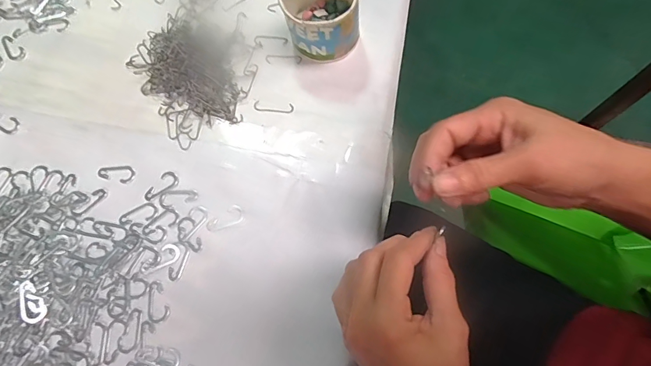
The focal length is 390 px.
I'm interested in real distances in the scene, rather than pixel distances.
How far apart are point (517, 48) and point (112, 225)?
194.0 centimetres

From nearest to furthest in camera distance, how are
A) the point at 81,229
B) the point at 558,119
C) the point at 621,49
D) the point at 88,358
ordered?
1. the point at 558,119
2. the point at 88,358
3. the point at 81,229
4. the point at 621,49

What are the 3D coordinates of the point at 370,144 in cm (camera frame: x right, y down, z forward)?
(4.8, -4.1, 41.6)

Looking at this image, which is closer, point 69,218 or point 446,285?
point 446,285

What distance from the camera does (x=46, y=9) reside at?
0.47 meters

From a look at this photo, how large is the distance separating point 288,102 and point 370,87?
0.09 metres

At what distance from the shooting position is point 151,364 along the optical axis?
1.086 ft

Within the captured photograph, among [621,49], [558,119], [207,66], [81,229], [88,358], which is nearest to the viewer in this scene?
[558,119]

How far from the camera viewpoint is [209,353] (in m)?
0.34

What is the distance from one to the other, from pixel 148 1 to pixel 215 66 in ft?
0.47

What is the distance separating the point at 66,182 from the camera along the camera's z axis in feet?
1.28

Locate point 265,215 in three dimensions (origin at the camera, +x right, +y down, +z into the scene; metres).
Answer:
(-0.059, 0.032, 0.385)

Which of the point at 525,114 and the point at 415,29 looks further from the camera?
the point at 415,29

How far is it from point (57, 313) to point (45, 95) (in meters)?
0.24

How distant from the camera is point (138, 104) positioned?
43.0 centimetres

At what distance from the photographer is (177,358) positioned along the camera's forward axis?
335mm

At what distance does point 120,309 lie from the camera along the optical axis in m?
0.35

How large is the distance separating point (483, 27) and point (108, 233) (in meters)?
1.88

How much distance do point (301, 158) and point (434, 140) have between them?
0.19m

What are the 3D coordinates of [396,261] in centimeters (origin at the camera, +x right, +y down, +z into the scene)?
(4.3, 4.8, 23.7)

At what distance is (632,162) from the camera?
224mm

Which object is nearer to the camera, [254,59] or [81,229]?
[81,229]

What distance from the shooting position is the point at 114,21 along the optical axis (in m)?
0.47
